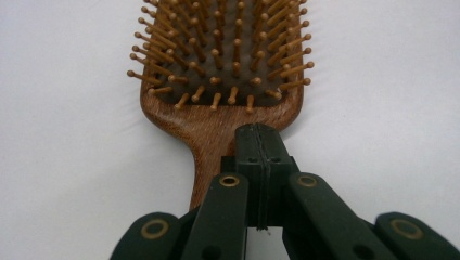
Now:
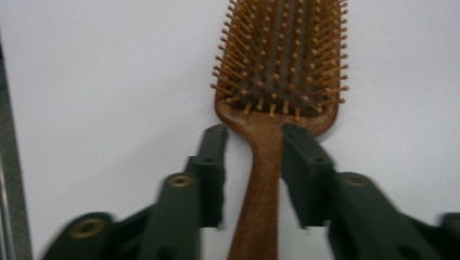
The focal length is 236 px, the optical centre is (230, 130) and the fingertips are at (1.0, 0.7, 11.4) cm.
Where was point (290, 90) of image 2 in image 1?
[237, 71]
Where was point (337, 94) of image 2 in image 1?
[301, 74]
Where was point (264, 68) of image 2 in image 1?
[200, 44]
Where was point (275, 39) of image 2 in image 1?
[211, 2]
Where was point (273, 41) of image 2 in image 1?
[210, 6]
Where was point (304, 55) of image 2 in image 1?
[253, 25]
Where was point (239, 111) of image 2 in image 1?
[172, 105]
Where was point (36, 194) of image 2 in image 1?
out of view
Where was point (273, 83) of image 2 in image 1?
[215, 65]
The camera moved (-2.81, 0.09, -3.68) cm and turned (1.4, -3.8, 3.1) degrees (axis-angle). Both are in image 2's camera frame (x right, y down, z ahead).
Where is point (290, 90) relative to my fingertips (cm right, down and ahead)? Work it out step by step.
Match in image 1: (237, 71)
Lens distortion: small
Without the rotation = (237, 71) rotated by (-1.4, 3.8, -3.1) degrees = (250, 76)
Parallax in x = 250 - 290 = -40 px
Pixels from centre = 250 - 230 = 20 px
Depth = (focal length * move right - pixels from centre * move ahead) / parallax = (236 * (-2.81) - 20 * (-3.68)) / (-40) = (-663.16 - (-73.6)) / (-40) = -589.56 / (-40) = 14.7 cm
Right of the camera = (x - centre x) * depth / focal length = (290 - 230) * 14.7 / 236 = 3.7 cm
Down from the camera = (y - centre y) * depth / focal length = (90 - 130) * 14.7 / 236 = -2.5 cm
From the fingertips = (right, down, depth) - fingertips = (3.7, -2.5, 14.7) - (1.0, 0.7, 11.4) = (2.7, -3.2, 3.3) cm
Would the fingertips close on that exact spot? no
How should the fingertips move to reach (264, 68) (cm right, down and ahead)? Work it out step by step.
Match in image 1: (200, 44)
Lens distortion: small
Without the rotation = (200, 44) rotated by (-1.4, 3.8, -3.1) degrees = (212, 52)
Parallax in x = 212 - 264 = -52 px
Pixels from centre = 212 - 230 = -18 px
Depth = (focal length * move right - pixels from centre * move ahead) / parallax = (236 * (-2.81) - (-18) * (-3.68)) / (-52) = (-663.16 - 66.24) / (-52) = -729.4 / (-52) = 14.0 cm
Right of the camera = (x - centre x) * depth / focal length = (264 - 230) * 14.0 / 236 = 2.0 cm
Down from the camera = (y - centre y) * depth / focal length = (68 - 130) * 14.0 / 236 = -3.7 cm
From the fingertips = (right, down, depth) - fingertips = (2.0, -3.7, 14.0) - (1.0, 0.7, 11.4) = (1.0, -4.4, 2.6) cm
Would the fingertips close on that exact spot? no
